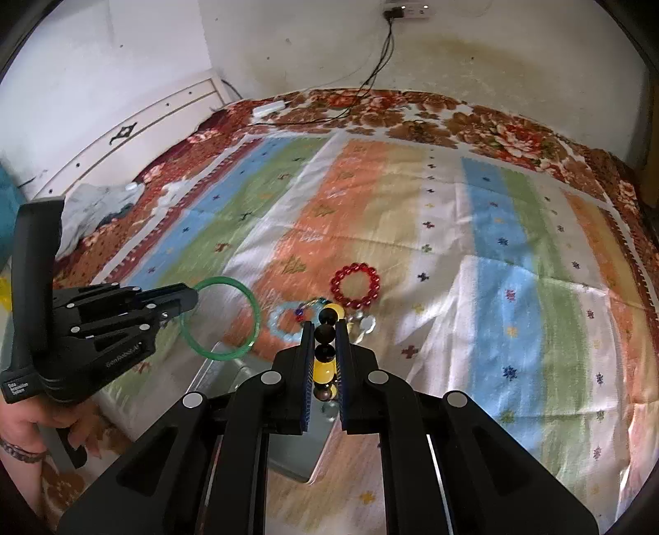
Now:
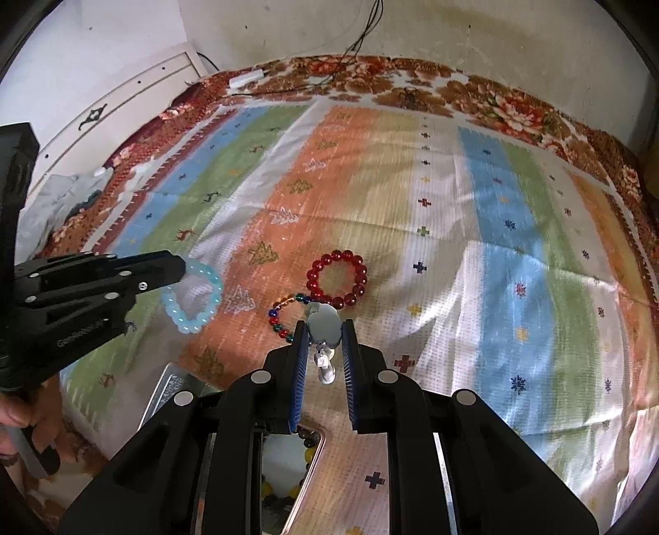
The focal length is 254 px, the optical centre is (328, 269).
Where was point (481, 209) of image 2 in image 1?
[477, 229]
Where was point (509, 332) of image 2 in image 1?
[500, 329]
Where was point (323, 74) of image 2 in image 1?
[339, 107]
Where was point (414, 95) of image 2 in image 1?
[423, 128]
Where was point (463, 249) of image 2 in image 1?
[460, 262]
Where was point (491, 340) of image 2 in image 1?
[484, 335]
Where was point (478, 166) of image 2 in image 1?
[477, 192]
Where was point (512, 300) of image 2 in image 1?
[502, 303]
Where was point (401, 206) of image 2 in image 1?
[409, 228]
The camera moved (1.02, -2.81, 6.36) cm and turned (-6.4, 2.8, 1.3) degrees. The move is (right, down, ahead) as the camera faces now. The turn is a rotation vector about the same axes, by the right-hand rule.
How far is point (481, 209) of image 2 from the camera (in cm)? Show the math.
Same point in image 1: (477, 229)
Lens distortion: too large to triangulate
Estimated depth ≈ 32.9 cm
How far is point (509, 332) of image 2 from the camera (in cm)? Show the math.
Same point in image 1: (500, 329)
Lens distortion: too large to triangulate
Estimated depth ≈ 22.7 cm
